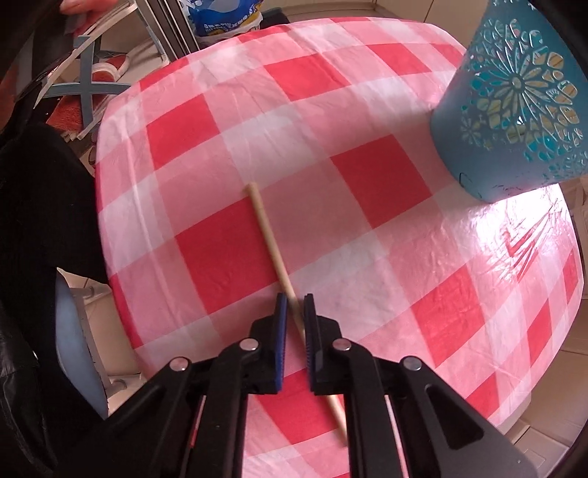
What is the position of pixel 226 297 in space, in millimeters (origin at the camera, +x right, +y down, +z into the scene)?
(-39, 29, 122)

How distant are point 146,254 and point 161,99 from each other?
5.28 inches

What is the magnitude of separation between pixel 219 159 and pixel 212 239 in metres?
0.05

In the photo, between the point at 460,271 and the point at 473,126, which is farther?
the point at 460,271

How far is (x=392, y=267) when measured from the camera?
0.411ft

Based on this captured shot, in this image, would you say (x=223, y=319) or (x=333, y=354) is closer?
(x=333, y=354)

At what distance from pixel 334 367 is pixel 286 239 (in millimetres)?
76

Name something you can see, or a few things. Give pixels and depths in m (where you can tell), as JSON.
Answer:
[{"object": "teal cut-out utensil holder", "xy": [514, 99]}, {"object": "pale wooden chopstick", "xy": [267, 235], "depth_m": 0.125}, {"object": "red-and-white checked tablecloth", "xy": [366, 175], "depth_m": 0.132}]

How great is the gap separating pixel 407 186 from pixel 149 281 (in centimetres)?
17.7

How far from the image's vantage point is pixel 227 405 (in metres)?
0.05

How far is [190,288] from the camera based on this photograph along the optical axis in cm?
12.2

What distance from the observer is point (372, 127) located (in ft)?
0.45

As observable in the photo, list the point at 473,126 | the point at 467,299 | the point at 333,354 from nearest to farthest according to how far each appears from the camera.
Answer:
the point at 333,354 < the point at 473,126 < the point at 467,299

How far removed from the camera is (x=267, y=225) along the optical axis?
0.13m

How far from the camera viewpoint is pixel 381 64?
146 mm

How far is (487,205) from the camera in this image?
0.13 metres

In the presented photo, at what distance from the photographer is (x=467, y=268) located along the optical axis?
0.411ft

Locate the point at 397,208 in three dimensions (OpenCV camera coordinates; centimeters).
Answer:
(6.3, -2.3, 12.9)
